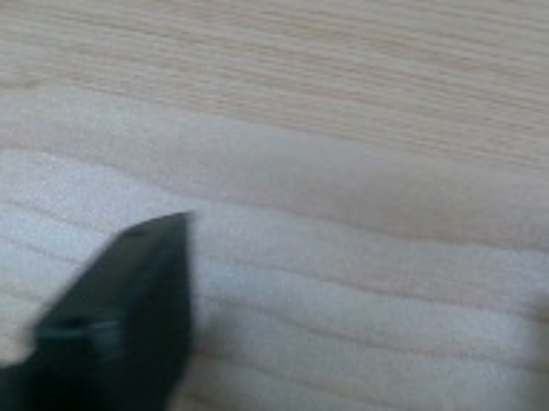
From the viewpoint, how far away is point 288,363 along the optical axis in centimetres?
10.3

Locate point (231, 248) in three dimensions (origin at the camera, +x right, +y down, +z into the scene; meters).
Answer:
(-0.008, 0.008, 0.115)

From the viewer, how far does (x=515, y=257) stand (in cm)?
10.9

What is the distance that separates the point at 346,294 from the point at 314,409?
2.1 centimetres

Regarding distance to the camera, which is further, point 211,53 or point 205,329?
point 211,53

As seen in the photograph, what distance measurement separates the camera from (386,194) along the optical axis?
4.66 inches

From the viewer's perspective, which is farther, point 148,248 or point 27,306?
point 27,306

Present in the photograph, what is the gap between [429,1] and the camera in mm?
144

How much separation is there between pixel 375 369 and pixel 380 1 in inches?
3.43

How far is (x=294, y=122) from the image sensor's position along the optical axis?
0.423ft

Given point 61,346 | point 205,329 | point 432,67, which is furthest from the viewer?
point 432,67

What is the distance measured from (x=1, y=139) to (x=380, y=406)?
0.092 metres

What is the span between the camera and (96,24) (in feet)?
0.485

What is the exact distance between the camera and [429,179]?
11.9cm

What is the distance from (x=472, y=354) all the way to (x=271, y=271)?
38 mm

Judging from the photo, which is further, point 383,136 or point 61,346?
point 383,136

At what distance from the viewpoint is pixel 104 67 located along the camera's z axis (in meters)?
0.141

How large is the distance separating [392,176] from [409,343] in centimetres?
3.4

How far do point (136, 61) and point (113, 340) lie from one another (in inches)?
3.50

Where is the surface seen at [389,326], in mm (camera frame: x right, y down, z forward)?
(20, 21, 105)

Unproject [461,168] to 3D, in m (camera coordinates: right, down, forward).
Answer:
(0.037, -0.007, 0.120)

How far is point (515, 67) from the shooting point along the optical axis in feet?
0.435

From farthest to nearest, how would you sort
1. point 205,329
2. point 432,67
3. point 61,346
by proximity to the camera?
1. point 432,67
2. point 205,329
3. point 61,346
